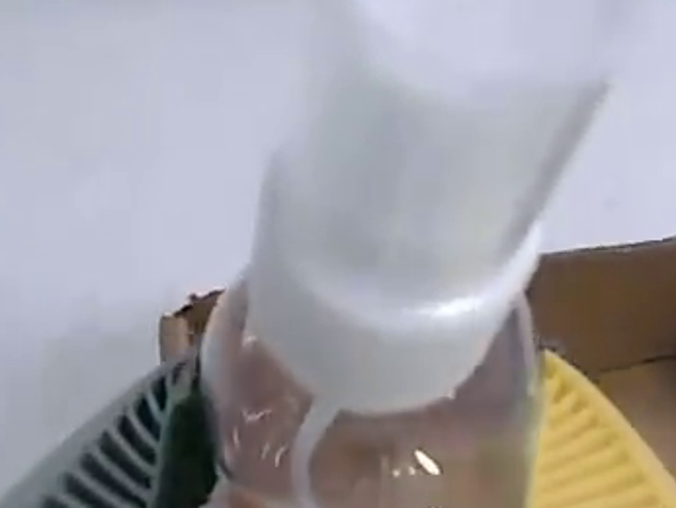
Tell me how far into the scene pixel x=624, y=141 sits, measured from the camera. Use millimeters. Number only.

299

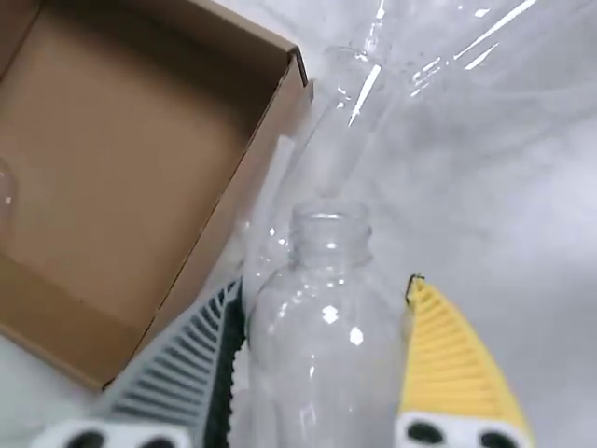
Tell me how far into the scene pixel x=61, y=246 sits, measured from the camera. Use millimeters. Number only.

211

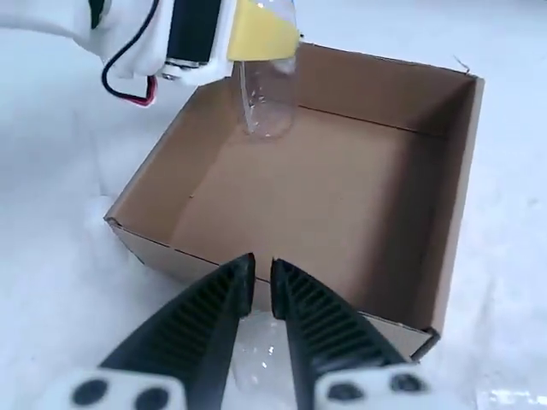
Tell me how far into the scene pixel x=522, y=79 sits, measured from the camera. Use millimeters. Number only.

296

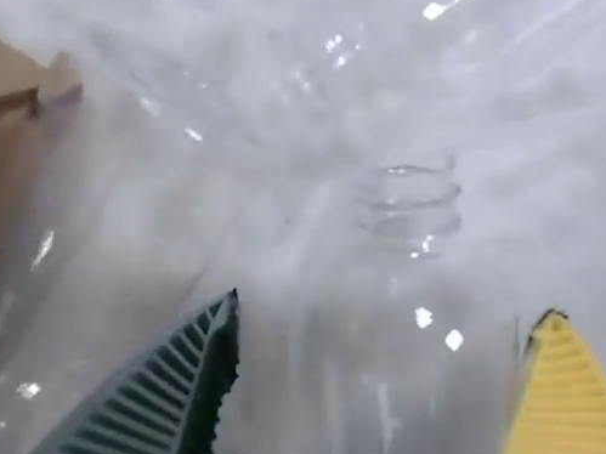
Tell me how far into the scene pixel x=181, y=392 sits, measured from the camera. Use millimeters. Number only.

96

